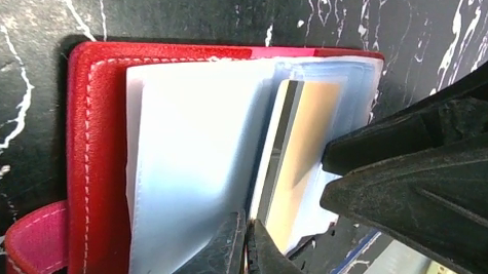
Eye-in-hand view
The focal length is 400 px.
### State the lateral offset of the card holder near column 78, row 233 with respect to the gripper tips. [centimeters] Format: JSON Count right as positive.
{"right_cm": -4.5}

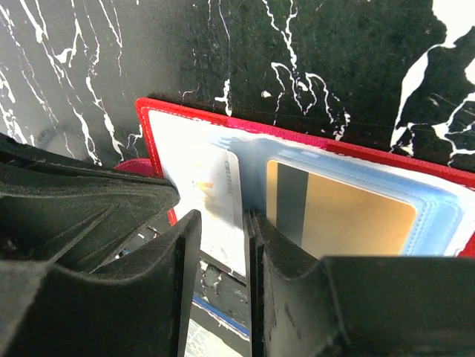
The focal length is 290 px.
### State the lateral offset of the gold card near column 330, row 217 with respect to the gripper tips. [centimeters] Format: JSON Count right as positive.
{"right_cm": 4.4}

